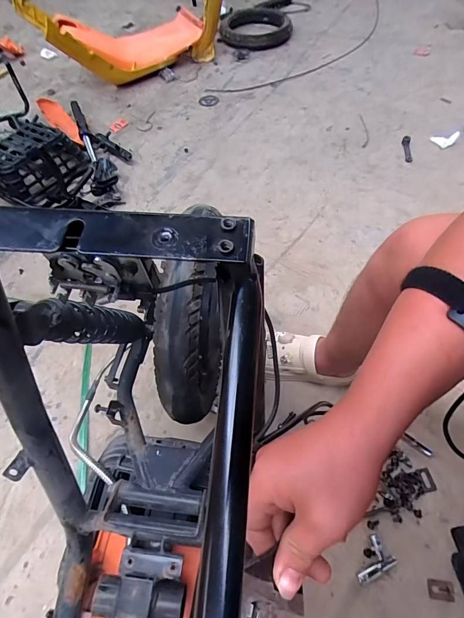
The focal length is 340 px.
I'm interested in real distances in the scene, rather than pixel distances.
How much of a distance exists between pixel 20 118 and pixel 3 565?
1.492 meters

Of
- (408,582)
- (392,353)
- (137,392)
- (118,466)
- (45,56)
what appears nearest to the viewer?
(392,353)

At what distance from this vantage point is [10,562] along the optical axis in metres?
0.660

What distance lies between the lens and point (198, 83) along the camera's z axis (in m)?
1.450

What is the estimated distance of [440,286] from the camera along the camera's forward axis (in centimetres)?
26.2

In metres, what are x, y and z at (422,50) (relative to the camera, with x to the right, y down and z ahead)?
(0.876, -1.191, 1.579)

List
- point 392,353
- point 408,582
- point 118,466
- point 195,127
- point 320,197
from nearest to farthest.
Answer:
1. point 392,353
2. point 118,466
3. point 408,582
4. point 320,197
5. point 195,127

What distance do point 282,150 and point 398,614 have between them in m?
1.267

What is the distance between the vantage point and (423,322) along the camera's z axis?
0.255m

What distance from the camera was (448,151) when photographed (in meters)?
1.207

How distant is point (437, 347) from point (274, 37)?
1.882 meters

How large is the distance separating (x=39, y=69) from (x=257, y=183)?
50.40 inches

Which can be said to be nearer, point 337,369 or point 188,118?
point 337,369

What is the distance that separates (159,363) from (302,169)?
96.1cm

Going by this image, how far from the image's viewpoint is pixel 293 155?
3.970 feet

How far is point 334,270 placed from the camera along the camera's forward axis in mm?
960

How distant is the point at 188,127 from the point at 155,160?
0.708 ft

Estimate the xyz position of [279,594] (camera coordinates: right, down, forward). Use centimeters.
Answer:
(3.2, 19.0, 22.8)

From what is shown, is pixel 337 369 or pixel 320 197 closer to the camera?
pixel 337 369

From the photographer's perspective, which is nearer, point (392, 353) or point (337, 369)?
point (392, 353)

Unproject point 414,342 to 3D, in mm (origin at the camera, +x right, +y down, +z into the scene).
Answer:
(134, 25, 252)

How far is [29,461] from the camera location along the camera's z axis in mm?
347

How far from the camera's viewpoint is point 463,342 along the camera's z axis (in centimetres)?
24.6
